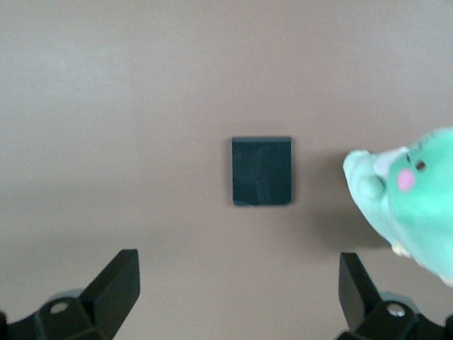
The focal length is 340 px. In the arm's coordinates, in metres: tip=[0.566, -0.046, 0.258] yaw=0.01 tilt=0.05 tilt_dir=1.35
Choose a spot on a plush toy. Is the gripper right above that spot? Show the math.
Plush toy: at (445, 198)
Going straight down, the gripper lands at: (251, 171)
Offset right in the picture ≈ 0.148 m
Offset up in the picture ≈ 0.006 m (measured parallel to the ground, though from here the point appears below the landing spot)
Picture right, in the arm's axes = (cos(yaw), sin(yaw)) = (cos(0.01), sin(0.01)) = (1.000, 0.010)
Picture up, in the arm's axes = (-sin(yaw), cos(yaw)) = (-0.010, 1.000)
Move = offset right × picture right + offset up × picture up = 0.148 × (1.000, 0.010) + 0.006 × (-0.010, 1.000) = (0.148, 0.007) m
Goal = tip + move = (0.566, -0.046) + (0.148, 0.007) = (0.714, -0.039) m
Distance to move = √(0.148² + 0.007²) = 0.148 m
Lined up (within 0.02 m)? 0.148 ≥ 0.02, so no
